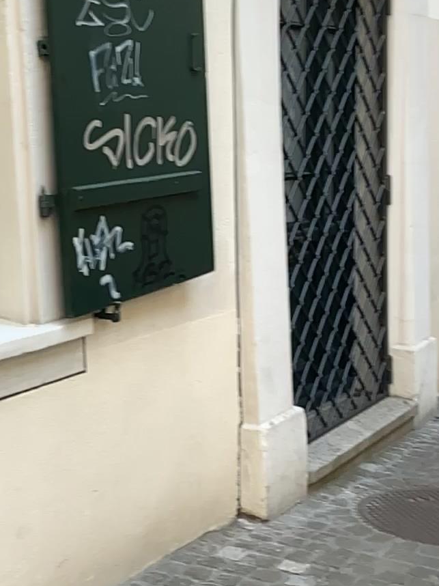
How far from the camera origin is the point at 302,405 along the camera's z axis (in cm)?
475

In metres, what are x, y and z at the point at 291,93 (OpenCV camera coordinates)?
(0.28, -0.78, 4.31)

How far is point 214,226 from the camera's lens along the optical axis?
393 cm

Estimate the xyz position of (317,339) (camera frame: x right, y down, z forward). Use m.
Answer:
(0.42, 0.20, 4.79)

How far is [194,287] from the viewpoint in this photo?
389cm

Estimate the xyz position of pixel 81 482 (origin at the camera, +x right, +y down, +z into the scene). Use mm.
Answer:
(-424, 583, 3342)

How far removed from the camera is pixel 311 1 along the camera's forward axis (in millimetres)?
4487

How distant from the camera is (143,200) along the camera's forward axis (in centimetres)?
340

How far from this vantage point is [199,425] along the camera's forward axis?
394 cm

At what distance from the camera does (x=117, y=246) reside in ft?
10.8

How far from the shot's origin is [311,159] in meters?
4.55

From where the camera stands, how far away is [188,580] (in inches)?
141
